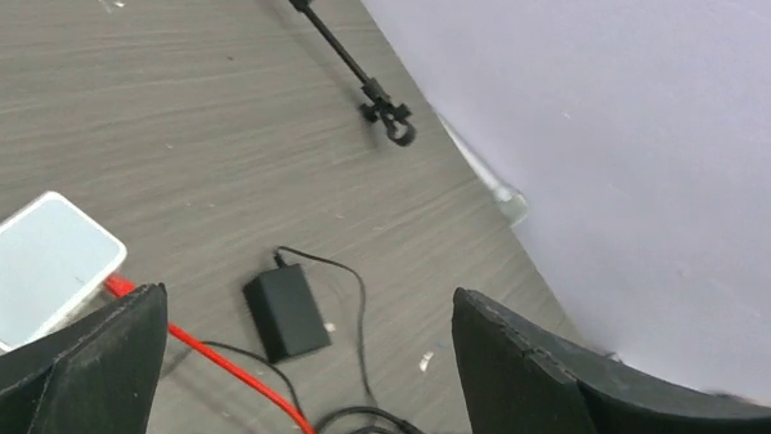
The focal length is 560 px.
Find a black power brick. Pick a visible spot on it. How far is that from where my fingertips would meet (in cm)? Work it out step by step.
Where the fingertips would meet: at (308, 299), depth ≈ 14.9 cm
Black power brick: at (288, 322), depth ≈ 43.5 cm
Forward = object depth − fingertip depth = 43.5 − 14.9 = 28.6 cm
Right of the fingertips ≈ -2.0 cm
Down from the fingertips ≈ 5.2 cm
Distance = √(forward² + right² + down²) = √(28.6² + (-2.0)² + 5.2²) = 29.1 cm
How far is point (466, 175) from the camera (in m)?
0.75
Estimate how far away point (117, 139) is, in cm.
45.9
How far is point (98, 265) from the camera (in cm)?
37.0
